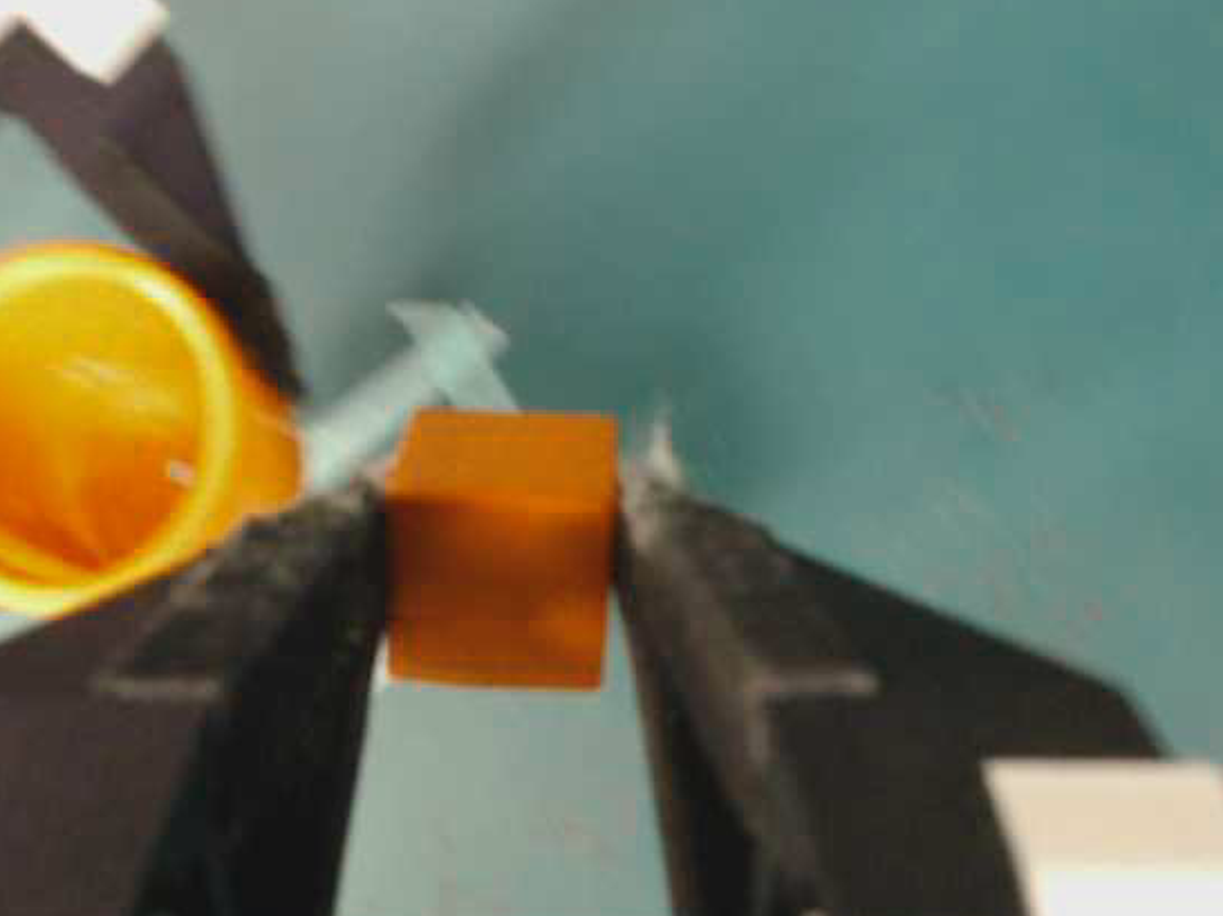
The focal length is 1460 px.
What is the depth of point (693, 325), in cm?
30.0
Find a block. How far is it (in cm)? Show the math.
Location: (500, 547)
Opposite edges: (494, 686), (506, 413)
Size in pixels = sqrt((506 - 494)^2 + (686 - 413)^2) = 273 px
Real size: about 2.9 cm
Depth = focal length * real size / size in pixels = 1460 * 2.9 / 273 = 15.5 cm
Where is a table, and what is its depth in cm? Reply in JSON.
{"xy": [888, 173], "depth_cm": 29.2}
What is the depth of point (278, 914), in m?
0.113
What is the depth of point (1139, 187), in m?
0.277
